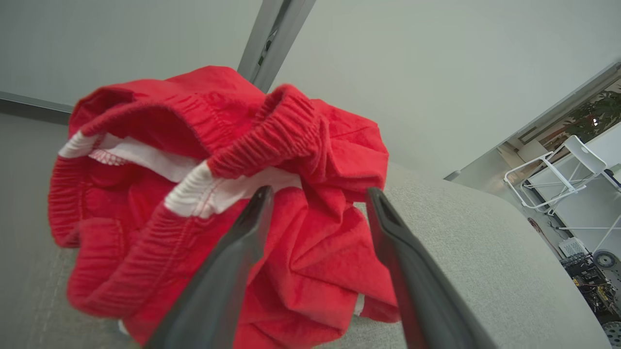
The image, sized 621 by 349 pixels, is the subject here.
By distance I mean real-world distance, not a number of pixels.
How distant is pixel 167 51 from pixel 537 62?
951 mm

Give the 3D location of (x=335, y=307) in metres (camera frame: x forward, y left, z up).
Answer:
(0.132, -0.014, -0.075)

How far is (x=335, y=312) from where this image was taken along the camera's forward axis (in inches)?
5.18

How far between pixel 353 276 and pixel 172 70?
0.518 m

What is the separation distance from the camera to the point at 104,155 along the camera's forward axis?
12.6 centimetres

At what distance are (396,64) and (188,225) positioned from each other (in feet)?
2.006

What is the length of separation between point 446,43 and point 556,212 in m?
3.300

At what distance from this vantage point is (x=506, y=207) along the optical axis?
0.645m

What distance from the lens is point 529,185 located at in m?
2.802

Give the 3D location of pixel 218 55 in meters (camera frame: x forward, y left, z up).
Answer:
(0.466, 0.183, 0.233)

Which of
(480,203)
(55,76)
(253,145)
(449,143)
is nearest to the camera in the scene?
(253,145)

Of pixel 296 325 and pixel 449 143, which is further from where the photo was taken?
pixel 449 143

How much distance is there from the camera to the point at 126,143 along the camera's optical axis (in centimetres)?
13.0

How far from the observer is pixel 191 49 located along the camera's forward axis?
1.462 feet

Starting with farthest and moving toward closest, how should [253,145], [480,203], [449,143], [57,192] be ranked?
[449,143], [480,203], [57,192], [253,145]

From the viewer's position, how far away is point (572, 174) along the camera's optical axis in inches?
92.31

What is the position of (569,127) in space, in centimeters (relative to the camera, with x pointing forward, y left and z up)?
(318.4, -367.4, 64.9)

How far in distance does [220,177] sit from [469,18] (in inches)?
26.25

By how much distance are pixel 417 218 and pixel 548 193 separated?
136.06 inches

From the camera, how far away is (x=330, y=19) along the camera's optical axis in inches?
18.05

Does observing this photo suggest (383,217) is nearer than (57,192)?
Yes

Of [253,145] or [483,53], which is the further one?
[483,53]

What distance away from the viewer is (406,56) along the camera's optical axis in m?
0.557
